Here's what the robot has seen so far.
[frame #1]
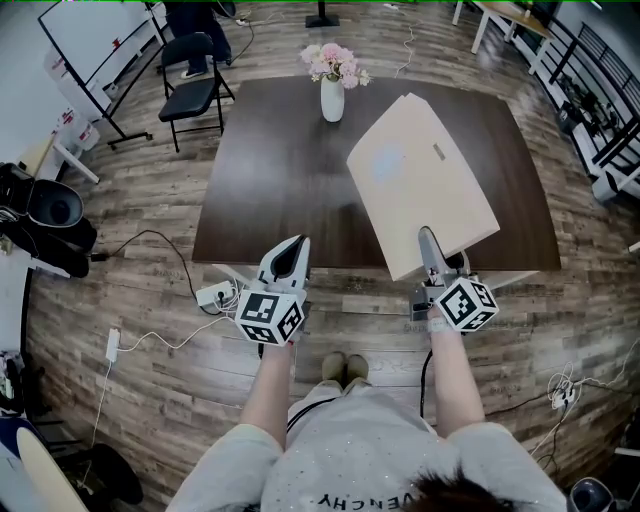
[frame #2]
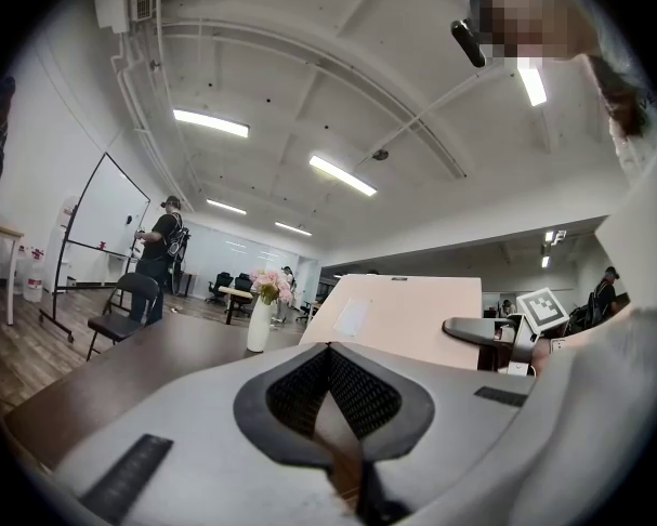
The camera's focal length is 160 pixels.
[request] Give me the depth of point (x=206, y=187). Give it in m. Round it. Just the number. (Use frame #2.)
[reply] 4.6
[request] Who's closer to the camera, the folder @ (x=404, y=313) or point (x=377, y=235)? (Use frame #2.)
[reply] folder @ (x=404, y=313)
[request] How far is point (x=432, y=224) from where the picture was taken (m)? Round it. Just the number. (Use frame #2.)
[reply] 2.8
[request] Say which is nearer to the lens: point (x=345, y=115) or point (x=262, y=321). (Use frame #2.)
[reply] point (x=262, y=321)
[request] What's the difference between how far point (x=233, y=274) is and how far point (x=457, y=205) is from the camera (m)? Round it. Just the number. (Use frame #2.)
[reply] 2.6
